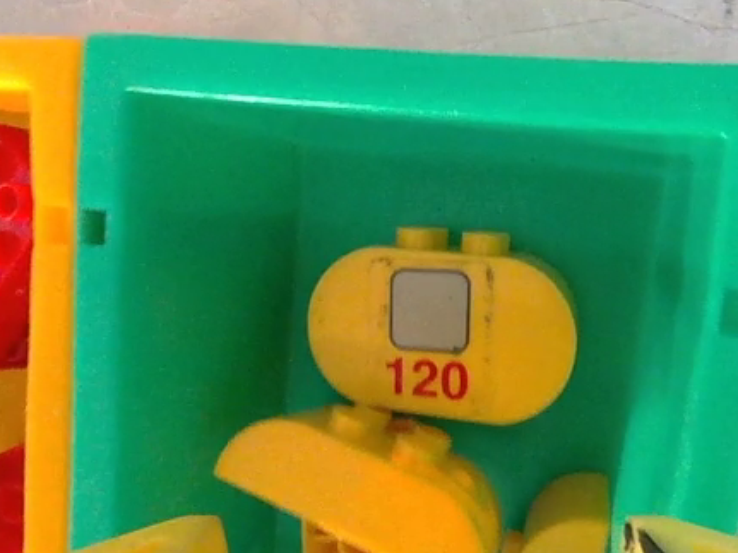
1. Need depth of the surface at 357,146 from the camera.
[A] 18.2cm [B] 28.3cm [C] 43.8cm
[A]
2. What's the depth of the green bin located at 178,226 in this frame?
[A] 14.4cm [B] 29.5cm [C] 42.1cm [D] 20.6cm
[A]
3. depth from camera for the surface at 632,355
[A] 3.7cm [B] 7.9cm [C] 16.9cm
[C]
